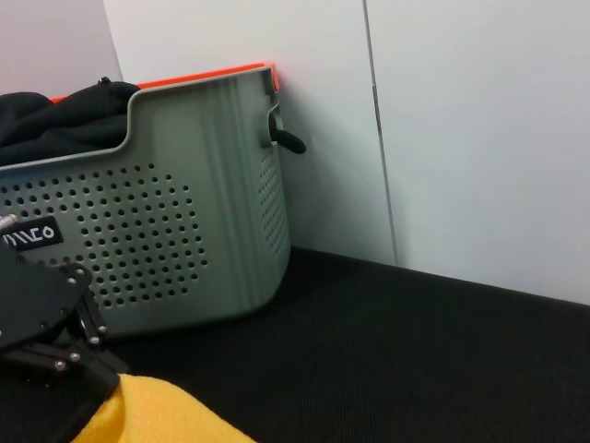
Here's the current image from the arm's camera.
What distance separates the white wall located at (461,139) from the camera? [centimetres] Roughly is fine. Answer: 43 centimetres.
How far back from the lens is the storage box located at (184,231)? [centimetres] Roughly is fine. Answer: 42 centimetres.
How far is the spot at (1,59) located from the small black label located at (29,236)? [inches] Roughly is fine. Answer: 14 inches.
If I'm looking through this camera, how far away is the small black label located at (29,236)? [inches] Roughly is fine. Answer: 17 inches.
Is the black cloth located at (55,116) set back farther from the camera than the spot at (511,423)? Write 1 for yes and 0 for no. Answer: 1
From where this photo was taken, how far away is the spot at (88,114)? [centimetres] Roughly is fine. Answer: 42 centimetres.
